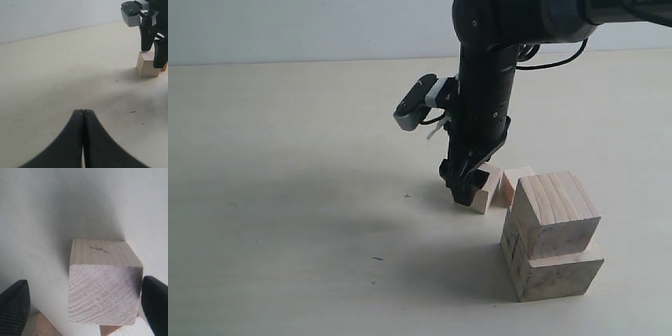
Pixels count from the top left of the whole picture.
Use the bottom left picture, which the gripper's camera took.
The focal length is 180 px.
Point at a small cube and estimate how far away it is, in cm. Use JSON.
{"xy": [105, 284], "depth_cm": 12.1}
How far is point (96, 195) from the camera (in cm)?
15.4
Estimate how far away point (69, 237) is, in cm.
16.5
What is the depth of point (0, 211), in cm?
15.6
